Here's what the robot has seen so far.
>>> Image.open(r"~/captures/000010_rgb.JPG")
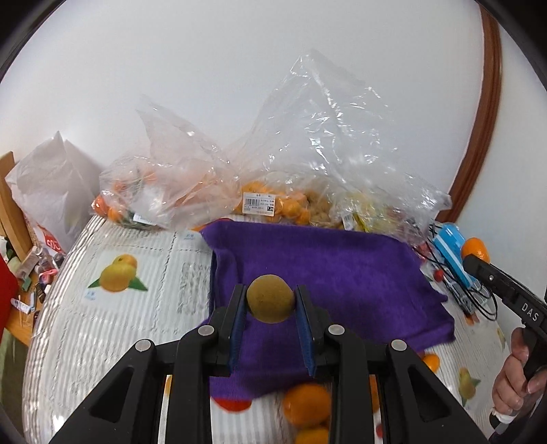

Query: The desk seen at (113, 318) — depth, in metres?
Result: 0.175 metres
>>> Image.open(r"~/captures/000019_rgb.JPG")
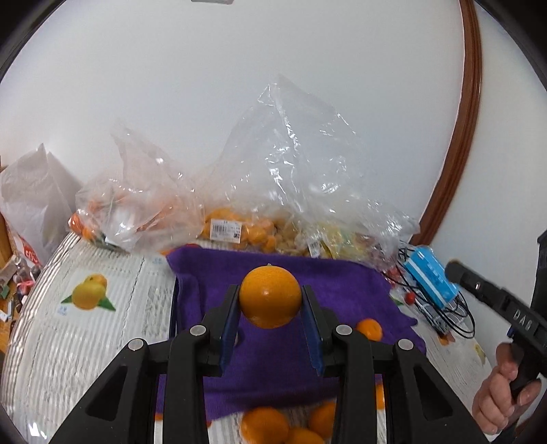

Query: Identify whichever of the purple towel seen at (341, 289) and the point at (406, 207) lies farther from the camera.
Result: The point at (406, 207)
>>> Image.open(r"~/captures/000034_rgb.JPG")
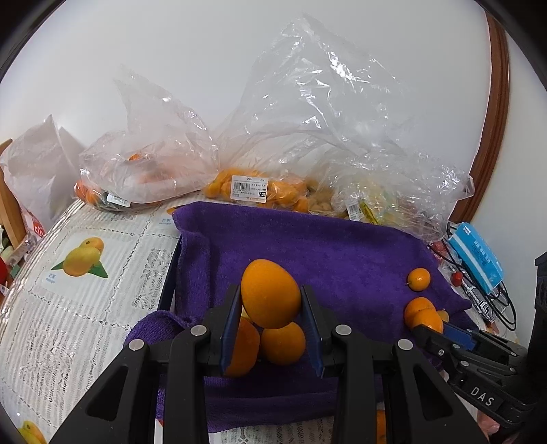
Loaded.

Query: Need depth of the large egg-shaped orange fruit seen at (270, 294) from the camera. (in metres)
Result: 0.102 metres
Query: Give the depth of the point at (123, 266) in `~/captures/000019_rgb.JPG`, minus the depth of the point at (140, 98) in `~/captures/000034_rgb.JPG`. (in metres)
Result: 0.100 metres
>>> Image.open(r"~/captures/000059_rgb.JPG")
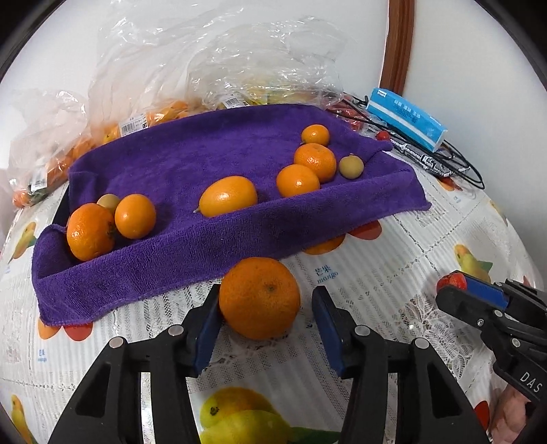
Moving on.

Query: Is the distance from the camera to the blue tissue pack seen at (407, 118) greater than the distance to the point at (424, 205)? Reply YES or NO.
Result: YES
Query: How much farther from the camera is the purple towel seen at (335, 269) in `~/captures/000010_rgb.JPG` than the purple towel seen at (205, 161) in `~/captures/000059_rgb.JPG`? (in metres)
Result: 0.092 metres
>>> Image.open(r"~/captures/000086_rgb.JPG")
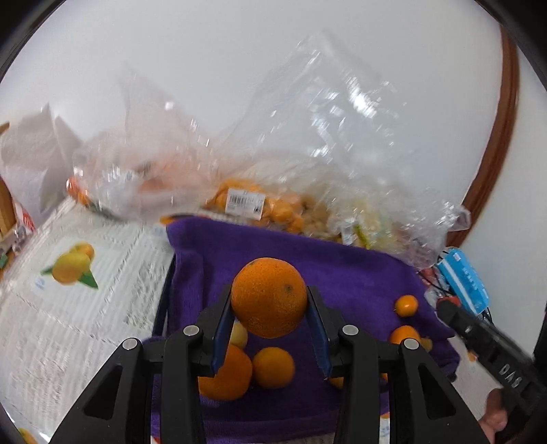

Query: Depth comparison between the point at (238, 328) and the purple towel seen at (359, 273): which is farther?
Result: The purple towel seen at (359, 273)
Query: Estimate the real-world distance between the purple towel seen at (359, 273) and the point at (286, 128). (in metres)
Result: 0.220 metres
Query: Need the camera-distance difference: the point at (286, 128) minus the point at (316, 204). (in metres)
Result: -0.116 metres
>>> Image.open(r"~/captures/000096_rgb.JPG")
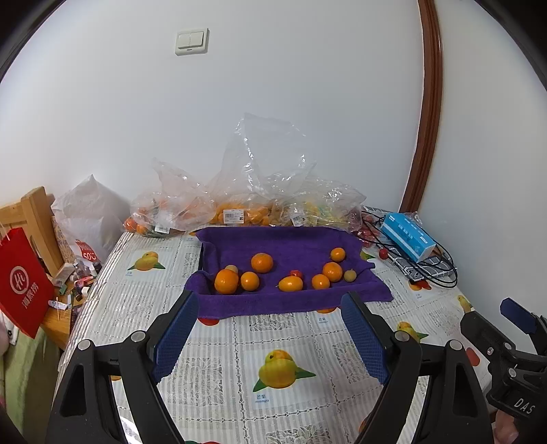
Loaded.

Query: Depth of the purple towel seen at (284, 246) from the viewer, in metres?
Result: 0.490 metres
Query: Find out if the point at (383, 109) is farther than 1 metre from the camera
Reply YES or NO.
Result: NO
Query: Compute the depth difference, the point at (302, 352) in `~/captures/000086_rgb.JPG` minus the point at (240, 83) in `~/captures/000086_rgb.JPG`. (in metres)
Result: -0.116 metres
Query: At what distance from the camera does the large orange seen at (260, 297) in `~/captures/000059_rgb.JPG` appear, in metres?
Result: 0.092 metres
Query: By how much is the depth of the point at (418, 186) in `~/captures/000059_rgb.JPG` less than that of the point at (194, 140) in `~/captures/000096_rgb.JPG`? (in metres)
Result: 0.344 metres
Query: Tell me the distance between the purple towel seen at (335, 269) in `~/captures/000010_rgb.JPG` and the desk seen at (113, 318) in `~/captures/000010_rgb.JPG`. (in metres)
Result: 0.306 metres
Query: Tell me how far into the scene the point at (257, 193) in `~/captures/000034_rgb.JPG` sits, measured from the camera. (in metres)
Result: 0.303 metres
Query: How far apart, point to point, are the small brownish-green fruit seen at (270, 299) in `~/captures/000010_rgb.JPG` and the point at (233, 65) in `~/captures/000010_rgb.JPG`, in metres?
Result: 0.405 metres
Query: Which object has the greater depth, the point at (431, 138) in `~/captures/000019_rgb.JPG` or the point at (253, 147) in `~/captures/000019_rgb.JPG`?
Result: The point at (431, 138) in `~/captures/000019_rgb.JPG`
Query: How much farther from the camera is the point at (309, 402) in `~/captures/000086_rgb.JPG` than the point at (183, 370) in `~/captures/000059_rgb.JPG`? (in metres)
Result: 0.073 metres
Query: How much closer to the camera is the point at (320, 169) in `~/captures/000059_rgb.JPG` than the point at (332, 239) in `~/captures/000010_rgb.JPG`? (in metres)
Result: 0.150 metres
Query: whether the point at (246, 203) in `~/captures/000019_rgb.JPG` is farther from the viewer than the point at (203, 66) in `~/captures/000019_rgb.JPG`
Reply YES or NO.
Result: NO
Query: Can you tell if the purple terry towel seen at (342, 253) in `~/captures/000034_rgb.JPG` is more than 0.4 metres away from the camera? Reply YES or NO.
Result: NO
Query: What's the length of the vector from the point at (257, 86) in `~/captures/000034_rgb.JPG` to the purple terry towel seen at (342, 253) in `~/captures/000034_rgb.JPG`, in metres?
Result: 0.227 metres
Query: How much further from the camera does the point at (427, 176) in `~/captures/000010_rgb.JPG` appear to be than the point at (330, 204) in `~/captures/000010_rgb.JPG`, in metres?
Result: 0.134 metres
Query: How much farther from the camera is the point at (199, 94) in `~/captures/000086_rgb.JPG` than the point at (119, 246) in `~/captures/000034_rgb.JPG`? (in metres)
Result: 0.094 metres
